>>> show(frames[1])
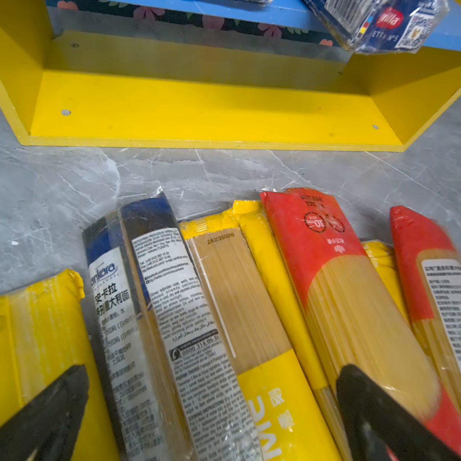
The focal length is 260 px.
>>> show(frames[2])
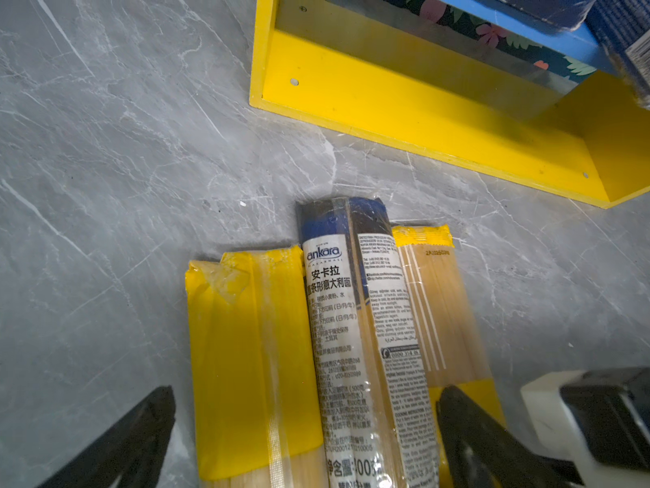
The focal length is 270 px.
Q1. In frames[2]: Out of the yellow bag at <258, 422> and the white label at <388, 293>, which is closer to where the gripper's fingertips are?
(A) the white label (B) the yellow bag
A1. (B)

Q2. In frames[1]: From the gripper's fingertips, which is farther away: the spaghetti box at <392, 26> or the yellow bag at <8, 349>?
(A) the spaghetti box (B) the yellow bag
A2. (A)

